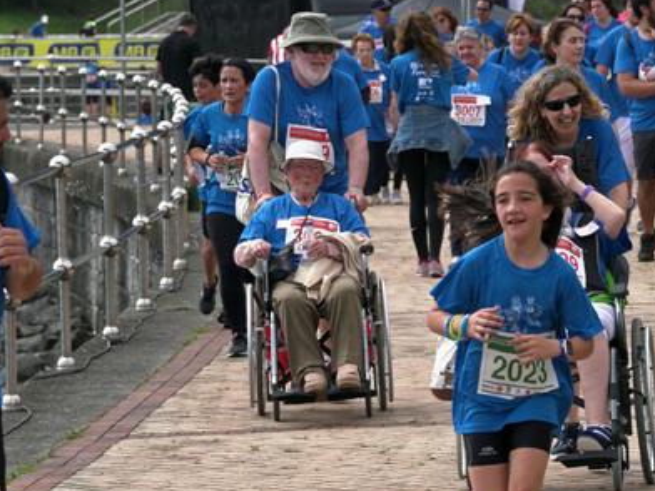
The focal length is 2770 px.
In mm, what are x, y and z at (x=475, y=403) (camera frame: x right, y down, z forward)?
(459, 491, 8611)

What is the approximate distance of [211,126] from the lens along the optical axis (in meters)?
17.0

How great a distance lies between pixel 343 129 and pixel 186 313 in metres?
5.15

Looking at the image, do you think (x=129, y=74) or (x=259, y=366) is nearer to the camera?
(x=259, y=366)

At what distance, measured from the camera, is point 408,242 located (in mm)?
23179

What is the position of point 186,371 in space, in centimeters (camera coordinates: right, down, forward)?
(-81, 72, 1601)

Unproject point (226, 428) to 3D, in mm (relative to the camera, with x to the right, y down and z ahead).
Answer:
(-494, 898, 13666)

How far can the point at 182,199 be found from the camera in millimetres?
21478

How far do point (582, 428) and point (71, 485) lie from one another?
7.58 ft

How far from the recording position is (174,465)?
40.8ft

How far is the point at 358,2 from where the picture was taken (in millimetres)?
40775

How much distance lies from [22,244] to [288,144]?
6.75m

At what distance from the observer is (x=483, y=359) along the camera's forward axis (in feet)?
28.2

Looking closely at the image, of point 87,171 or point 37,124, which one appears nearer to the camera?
point 87,171

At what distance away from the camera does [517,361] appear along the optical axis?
855 cm

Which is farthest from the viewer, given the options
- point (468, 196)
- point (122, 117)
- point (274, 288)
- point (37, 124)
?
point (37, 124)

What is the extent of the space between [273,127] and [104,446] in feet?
7.02

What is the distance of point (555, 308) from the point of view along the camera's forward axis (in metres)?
8.69

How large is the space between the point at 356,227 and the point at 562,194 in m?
5.11

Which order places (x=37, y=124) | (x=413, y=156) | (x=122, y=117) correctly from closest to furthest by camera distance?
1. (x=413, y=156)
2. (x=122, y=117)
3. (x=37, y=124)

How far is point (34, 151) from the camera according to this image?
34429 mm

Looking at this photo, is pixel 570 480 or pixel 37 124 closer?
pixel 570 480

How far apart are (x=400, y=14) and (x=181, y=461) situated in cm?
2202
